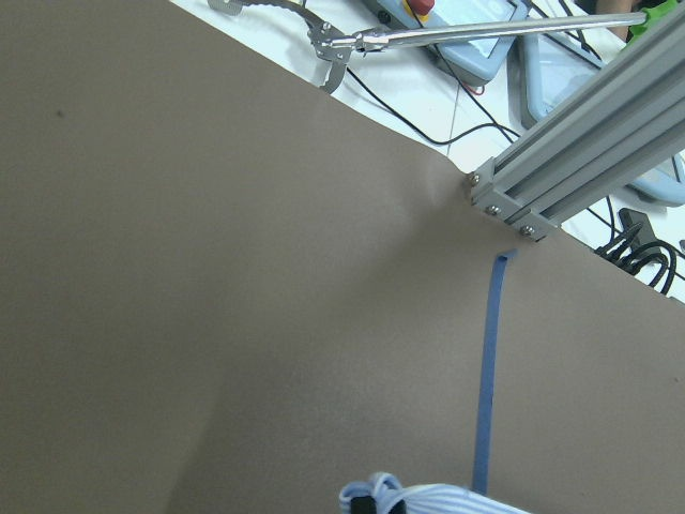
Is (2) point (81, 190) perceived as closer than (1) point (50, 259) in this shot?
No

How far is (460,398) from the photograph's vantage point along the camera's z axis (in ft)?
0.940

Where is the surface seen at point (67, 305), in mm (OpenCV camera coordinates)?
(-118, 20, 213)

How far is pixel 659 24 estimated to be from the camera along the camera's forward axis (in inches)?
9.92

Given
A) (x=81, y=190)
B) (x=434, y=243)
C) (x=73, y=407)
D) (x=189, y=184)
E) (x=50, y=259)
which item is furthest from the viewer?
(x=434, y=243)

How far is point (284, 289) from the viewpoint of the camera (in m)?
0.266

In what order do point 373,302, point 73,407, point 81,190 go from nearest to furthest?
point 73,407, point 81,190, point 373,302

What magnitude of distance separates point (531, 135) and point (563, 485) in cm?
21.9

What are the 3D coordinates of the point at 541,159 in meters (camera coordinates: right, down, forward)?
(0.127, -0.065, 0.320)

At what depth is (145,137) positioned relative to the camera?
10.50 inches

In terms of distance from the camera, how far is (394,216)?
0.326 metres

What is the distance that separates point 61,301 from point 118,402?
0.050 m

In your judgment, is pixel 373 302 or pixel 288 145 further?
pixel 288 145

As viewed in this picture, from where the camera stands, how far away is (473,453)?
0.275 meters

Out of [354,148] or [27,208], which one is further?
[354,148]

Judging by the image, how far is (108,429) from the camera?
0.200 meters

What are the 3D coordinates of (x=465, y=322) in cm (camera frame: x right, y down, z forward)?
(7.7, 4.0, 31.4)

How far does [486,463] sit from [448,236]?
145mm

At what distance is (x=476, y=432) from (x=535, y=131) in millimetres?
194

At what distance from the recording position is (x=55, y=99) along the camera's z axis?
0.253 m

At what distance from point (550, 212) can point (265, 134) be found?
0.687ft

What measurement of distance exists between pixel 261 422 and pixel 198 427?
0.029 metres

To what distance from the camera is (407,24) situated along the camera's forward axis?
56.4 centimetres
